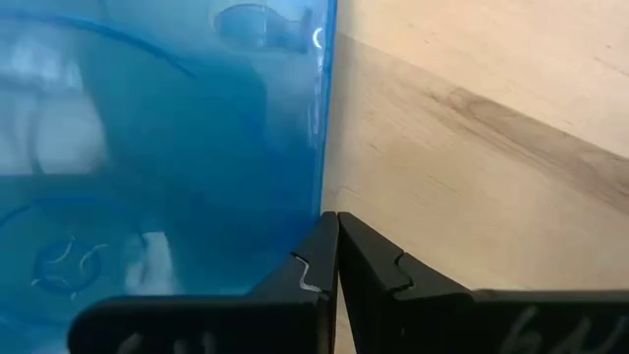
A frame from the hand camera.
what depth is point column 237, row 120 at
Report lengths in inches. 4.3 in
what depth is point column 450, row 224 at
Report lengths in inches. 3.8 in
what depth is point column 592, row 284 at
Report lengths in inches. 3.4 in
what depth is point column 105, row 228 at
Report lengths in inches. 5.0 in
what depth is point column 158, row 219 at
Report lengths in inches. 4.8 in
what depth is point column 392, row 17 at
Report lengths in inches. 3.7 in
